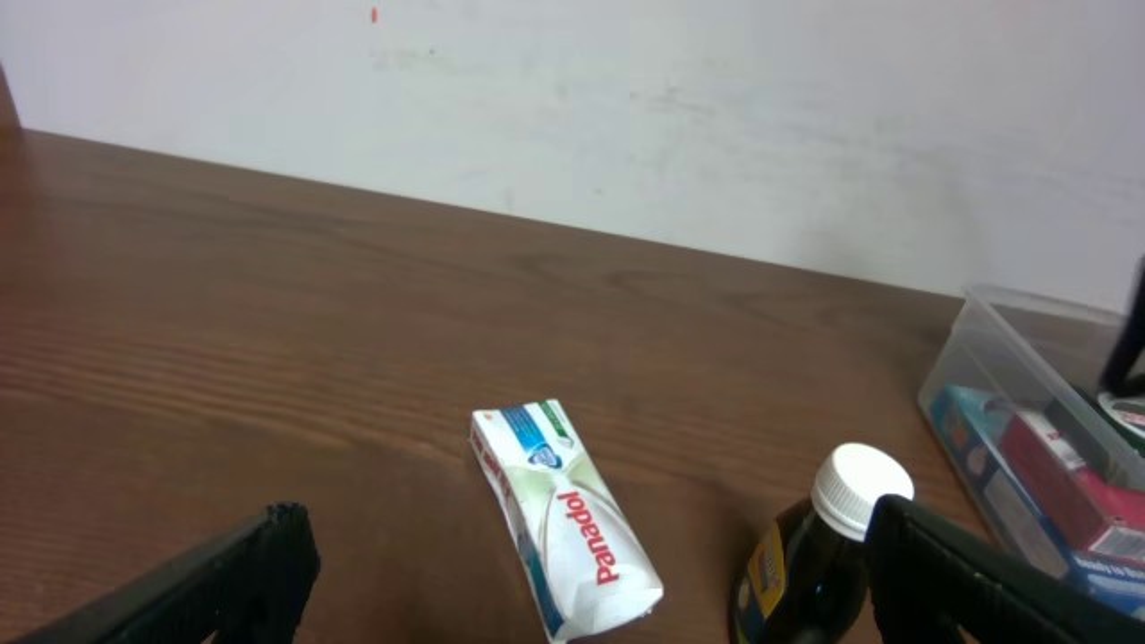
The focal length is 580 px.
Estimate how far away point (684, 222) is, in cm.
61.2
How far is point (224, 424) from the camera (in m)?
0.317
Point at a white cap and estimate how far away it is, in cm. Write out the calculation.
Pixel: (861, 474)
Edge pixels: (825, 521), (890, 456)
Apparent size = √((890 - 825)² + (521 - 456)²) = 92 px
True size ≈ 3.5 cm
Depth = focal length · true size / apparent size = 580 · 3.5 / 92 = 22.1 cm
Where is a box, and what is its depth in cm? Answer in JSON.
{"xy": [972, 414], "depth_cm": 39.0}
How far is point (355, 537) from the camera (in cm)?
27.4
